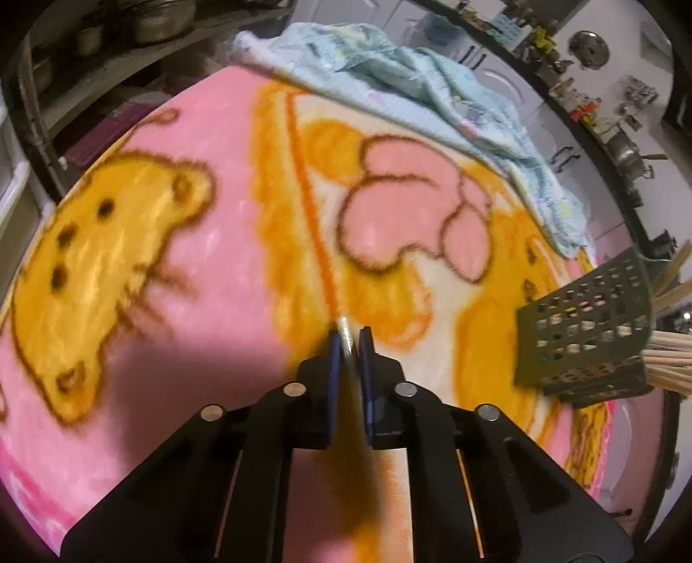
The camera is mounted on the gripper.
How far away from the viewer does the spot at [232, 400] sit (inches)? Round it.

4

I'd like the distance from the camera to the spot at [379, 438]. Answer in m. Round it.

0.06

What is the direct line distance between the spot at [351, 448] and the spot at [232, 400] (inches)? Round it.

2

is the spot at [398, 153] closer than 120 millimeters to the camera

nope

